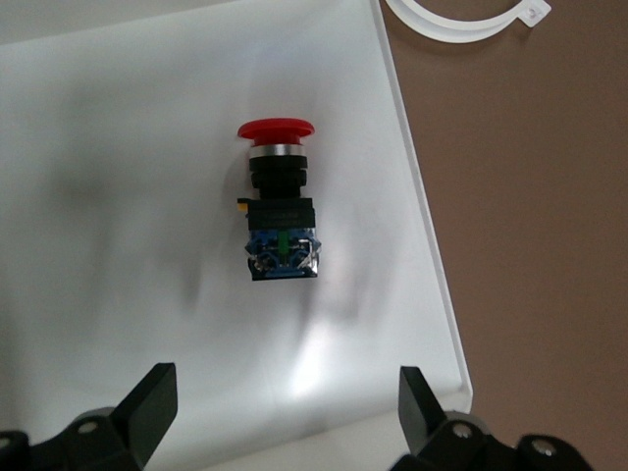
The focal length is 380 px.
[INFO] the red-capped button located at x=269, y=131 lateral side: left
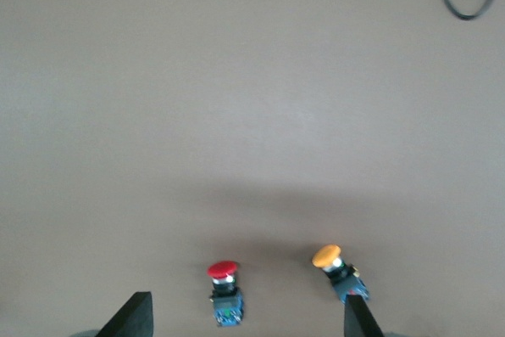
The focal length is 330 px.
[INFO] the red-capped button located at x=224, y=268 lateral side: left
